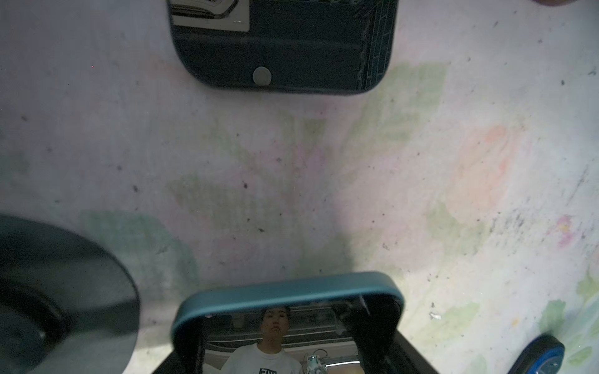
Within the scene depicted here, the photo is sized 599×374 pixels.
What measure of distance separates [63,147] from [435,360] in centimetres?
22.7

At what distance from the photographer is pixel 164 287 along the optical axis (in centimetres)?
8.7

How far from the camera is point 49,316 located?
79mm

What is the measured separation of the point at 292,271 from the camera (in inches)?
3.90

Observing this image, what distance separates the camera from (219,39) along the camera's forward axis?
0.064 metres

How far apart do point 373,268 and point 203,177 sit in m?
0.092

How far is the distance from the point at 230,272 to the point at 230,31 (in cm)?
8.3

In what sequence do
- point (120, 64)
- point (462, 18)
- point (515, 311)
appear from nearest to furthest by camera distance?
point (120, 64)
point (462, 18)
point (515, 311)

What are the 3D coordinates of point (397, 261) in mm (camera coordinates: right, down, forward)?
(57, 29, 113)

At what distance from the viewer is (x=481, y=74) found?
0.307 ft

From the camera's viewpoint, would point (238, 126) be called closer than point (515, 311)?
Yes

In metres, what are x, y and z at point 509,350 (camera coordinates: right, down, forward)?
(0.177, 0.109, 0.168)

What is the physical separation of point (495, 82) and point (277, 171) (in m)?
0.108

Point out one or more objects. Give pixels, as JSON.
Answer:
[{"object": "phone", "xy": [285, 327]}]

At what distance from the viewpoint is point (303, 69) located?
0.072 m

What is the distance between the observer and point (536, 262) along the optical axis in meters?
0.143

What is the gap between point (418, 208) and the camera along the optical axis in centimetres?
10.6

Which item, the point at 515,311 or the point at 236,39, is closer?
the point at 236,39
